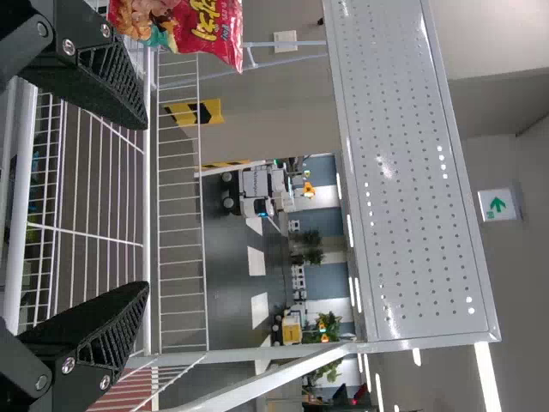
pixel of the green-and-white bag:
Can't see any green-and-white bag.
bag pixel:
(185, 23)
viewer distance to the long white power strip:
Not visible.
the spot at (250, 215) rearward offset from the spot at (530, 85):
3.0 meters.
